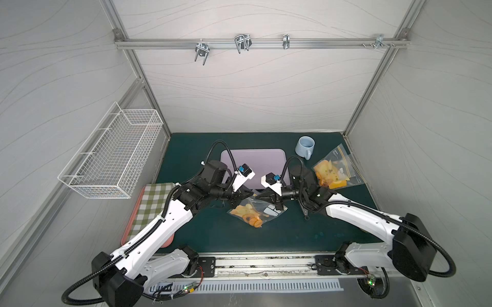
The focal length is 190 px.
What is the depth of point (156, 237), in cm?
43.2
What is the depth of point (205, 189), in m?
0.55
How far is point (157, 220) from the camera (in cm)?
45.3
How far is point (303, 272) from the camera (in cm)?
74.5
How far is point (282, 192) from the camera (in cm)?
67.1
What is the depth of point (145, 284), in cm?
45.6
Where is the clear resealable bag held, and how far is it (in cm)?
(346, 173), 85.3 cm
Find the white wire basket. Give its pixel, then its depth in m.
(111, 162), 0.698 m
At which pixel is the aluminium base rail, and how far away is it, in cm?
(266, 265), 76.9 cm
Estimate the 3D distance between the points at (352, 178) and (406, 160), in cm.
24.7
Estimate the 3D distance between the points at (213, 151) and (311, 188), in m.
0.34
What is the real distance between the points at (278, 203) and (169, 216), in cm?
35.2
